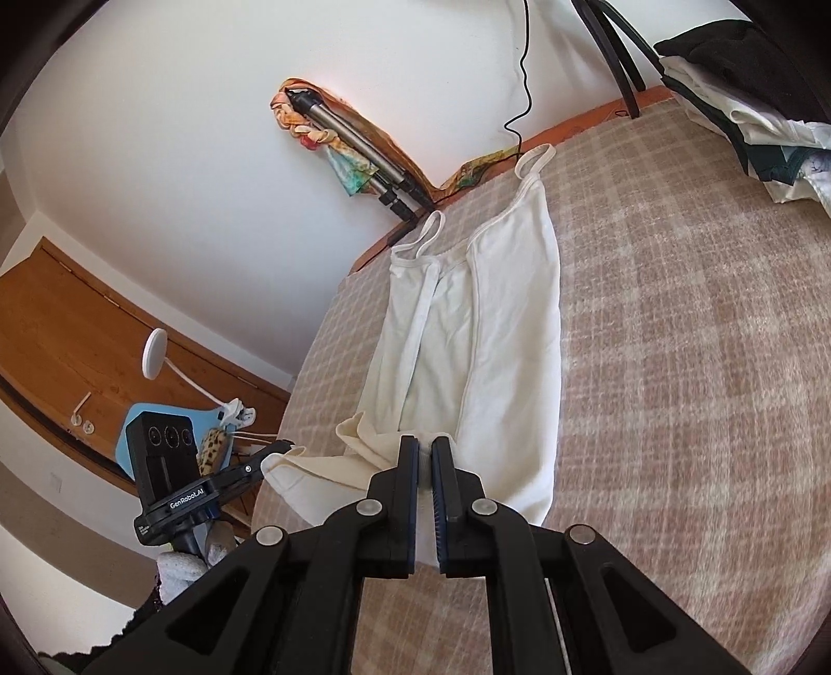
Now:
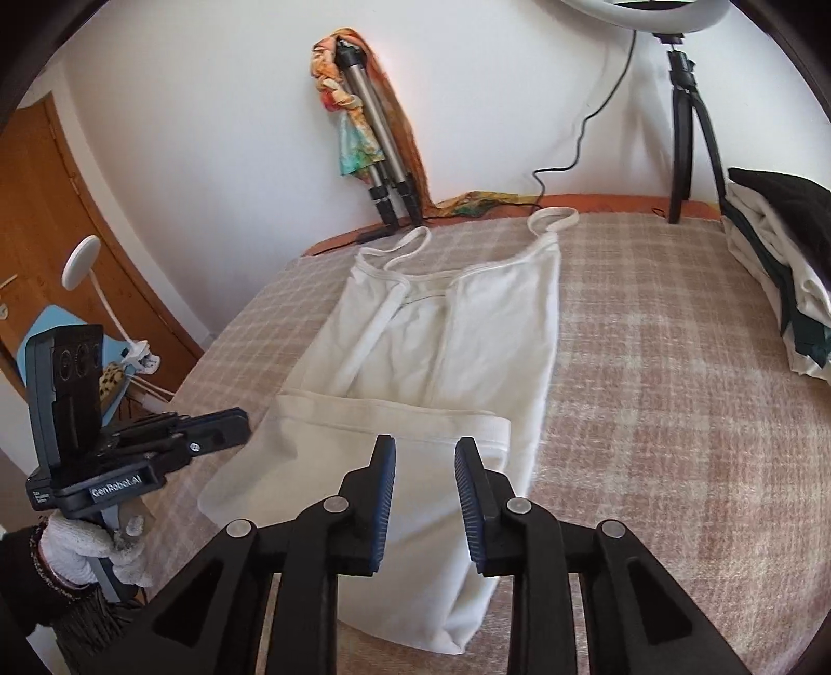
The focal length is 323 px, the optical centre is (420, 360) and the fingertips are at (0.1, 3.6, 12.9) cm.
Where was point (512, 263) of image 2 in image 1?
[508, 212]
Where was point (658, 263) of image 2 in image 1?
[630, 159]
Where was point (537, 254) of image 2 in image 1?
[525, 195]
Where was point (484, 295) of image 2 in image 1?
[495, 246]
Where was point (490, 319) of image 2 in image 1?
[505, 261]
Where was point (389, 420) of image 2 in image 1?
[454, 370]
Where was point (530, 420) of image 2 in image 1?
[550, 325]
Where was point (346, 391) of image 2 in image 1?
[415, 362]
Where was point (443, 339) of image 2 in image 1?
[475, 292]
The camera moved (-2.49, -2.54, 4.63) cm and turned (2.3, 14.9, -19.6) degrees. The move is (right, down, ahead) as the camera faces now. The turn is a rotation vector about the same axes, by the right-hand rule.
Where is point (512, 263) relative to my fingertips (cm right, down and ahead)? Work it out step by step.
Same point in image 1: (508, 212)
Lens distortion: too large to triangulate
Estimated depth ≈ 25.0 cm
Right of the camera ≈ 7.6 cm
Down from the camera ≈ -8.0 cm
From the fingertips = (right, down, depth) − fingertips = (7.6, -8.0, 25.0) − (0.1, 3.6, 12.9) = (7.5, -11.6, 12.1) cm
Between the fingers? no
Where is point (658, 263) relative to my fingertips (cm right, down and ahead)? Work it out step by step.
Same point in image 1: (630, 159)
Lens distortion: too large to triangulate
Estimated depth ≈ 21.3 cm
Right of the camera ≈ 20.7 cm
Down from the camera ≈ -8.4 cm
From the fingertips = (right, down, depth) − fingertips = (20.7, -8.4, 21.3) − (0.1, 3.6, 12.9) = (20.6, -12.0, 8.4) cm
Between the fingers? no
